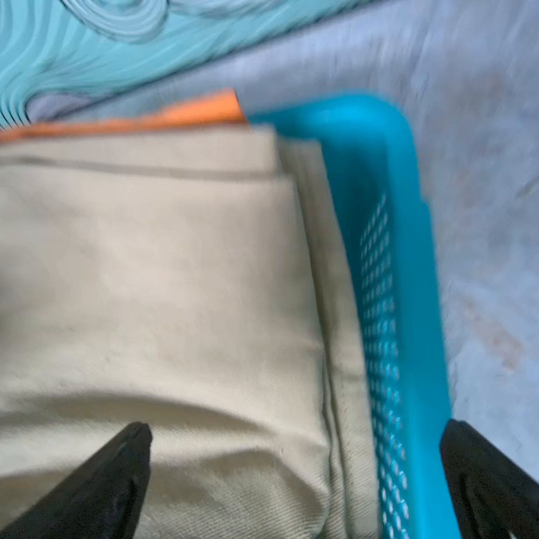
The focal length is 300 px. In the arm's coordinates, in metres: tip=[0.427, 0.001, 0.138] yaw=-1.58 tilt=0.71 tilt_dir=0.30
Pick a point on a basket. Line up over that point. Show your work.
Basket: at (361, 130)
Spot straight below the gripper: (317, 405)
Offset right in the picture: about 0.026 m
Offset up in the picture: about 0.130 m
Picture right, in the arm's axes = (cos(yaw), sin(yaw)) = (cos(-1.58), sin(-1.58)) = (-0.009, -1.000)
Picture up, in the arm's axes = (-sin(yaw), cos(yaw)) = (1.000, -0.009)
Move = offset right * picture right + offset up * picture up = 0.026 * (-0.009, -1.000) + 0.130 * (1.000, -0.009) = (0.130, -0.027) m
Goal = tip + move = (0.427, 0.001) + (0.130, -0.027) = (0.557, -0.026) m
Length of the move = sqrt(0.130^2 + (-0.027)^2) = 0.133 m
Lined up already (within 0.02 m)? 0.133 >= 0.02, so no
